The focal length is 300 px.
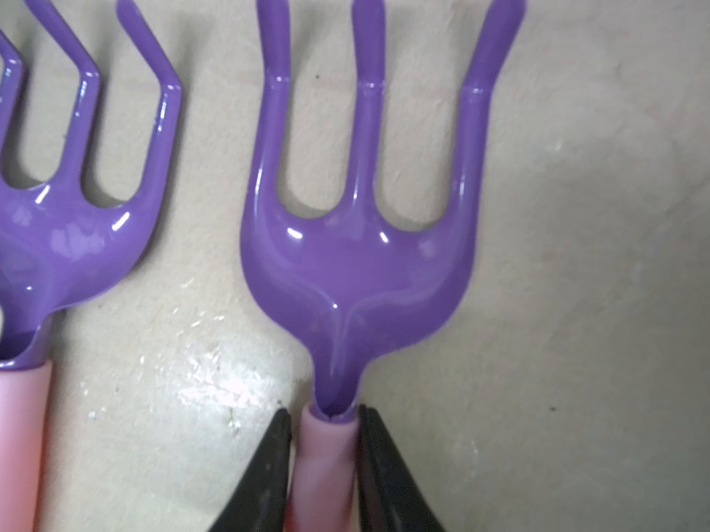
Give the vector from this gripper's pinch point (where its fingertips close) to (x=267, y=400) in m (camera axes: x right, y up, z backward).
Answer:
(-0.021, 0.007, -0.005)

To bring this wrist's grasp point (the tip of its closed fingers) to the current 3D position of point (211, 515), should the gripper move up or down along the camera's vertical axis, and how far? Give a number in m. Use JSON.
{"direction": "down", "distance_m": 0.031}

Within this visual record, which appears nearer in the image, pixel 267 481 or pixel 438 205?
pixel 267 481

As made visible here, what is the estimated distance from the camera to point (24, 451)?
0.296 feet

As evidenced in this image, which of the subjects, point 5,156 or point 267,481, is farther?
point 5,156

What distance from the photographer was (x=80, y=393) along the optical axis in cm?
10.0

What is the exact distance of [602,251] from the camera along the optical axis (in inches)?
3.90

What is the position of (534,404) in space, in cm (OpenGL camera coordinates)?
(5.5, -4.0, -9.9)

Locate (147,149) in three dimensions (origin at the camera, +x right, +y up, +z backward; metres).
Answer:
(-0.074, 0.038, -0.098)

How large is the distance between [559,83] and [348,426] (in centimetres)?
11.4

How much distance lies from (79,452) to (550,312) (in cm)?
16.9

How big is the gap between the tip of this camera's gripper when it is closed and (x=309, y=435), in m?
0.018

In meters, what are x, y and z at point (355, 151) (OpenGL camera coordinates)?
(0.000, 0.034, -0.095)

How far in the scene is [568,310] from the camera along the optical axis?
9.9 cm

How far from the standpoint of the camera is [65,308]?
99 mm

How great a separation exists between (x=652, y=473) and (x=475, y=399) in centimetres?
5.4

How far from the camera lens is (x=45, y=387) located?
0.306ft

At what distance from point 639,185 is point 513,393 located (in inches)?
2.76

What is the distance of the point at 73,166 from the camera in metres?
0.094

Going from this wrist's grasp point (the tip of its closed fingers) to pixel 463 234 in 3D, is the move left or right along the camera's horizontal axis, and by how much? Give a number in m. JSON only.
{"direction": "right", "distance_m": 0.042}

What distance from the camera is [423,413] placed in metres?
0.100

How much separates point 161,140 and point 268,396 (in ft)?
0.292

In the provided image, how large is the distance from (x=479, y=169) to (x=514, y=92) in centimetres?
2.5

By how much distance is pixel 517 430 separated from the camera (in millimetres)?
99
